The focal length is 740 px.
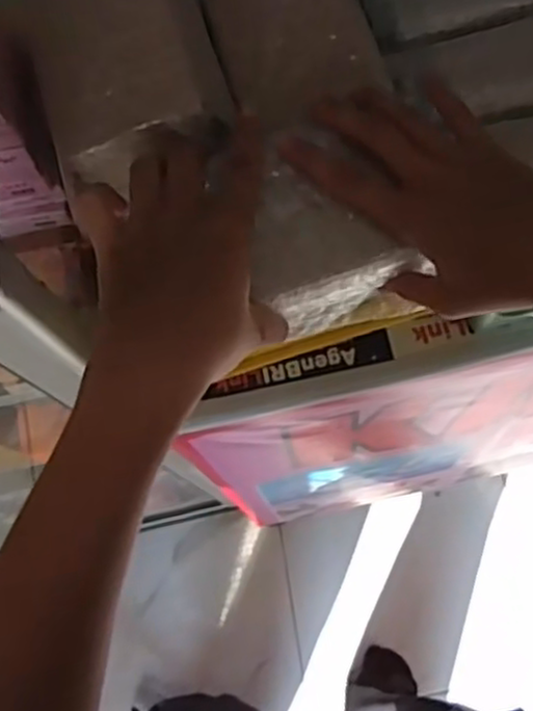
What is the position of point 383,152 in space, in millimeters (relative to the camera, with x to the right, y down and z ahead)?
(61, -104, 367)

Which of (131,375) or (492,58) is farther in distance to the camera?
(492,58)

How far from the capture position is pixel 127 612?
4.134 feet

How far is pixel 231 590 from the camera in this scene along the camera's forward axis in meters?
1.23

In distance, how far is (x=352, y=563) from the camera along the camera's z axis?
1.27m

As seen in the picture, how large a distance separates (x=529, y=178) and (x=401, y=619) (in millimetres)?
1011

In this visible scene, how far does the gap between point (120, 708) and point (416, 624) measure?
1.567ft

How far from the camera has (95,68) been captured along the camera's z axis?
15.65 inches

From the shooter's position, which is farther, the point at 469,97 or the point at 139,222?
the point at 469,97

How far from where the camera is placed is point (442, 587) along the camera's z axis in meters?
1.23

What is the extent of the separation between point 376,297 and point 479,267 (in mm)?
90

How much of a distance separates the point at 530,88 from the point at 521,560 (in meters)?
0.98

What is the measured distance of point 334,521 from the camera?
50.22 inches

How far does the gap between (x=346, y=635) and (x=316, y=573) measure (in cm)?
10.5

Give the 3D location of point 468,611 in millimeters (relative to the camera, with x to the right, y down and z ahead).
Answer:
(332, 409, 1224)

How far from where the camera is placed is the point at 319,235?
373 mm

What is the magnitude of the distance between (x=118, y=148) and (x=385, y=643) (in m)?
1.02

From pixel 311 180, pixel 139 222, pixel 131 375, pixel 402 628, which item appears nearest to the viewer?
pixel 131 375

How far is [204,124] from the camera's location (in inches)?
15.12

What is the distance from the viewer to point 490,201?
350 mm

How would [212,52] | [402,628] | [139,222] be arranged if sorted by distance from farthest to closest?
1. [402,628]
2. [212,52]
3. [139,222]

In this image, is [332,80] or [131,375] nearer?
[131,375]

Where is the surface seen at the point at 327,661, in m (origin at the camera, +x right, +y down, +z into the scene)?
(0.102, 0.471, 1.207)
